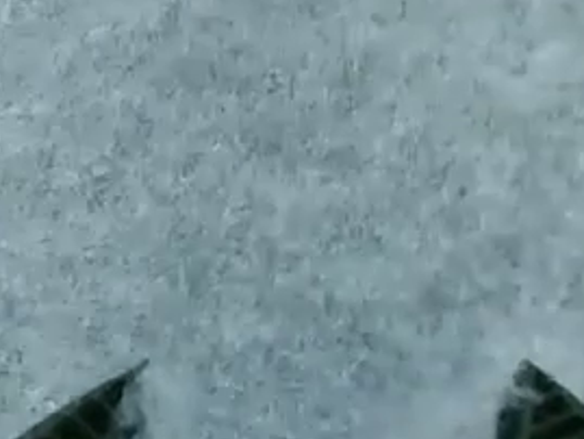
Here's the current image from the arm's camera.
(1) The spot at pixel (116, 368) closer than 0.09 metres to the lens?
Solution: no
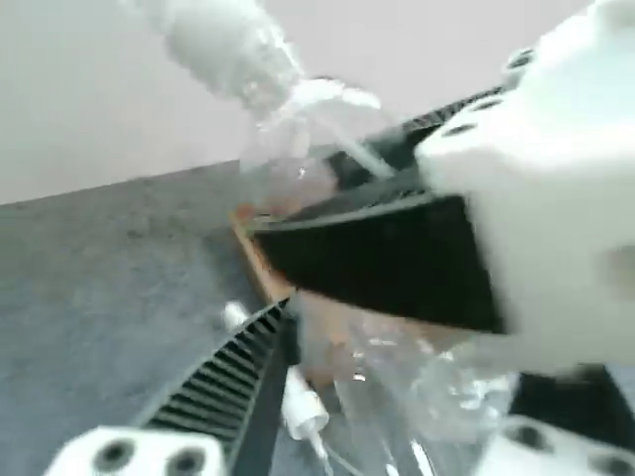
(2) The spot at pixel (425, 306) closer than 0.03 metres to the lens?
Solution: no
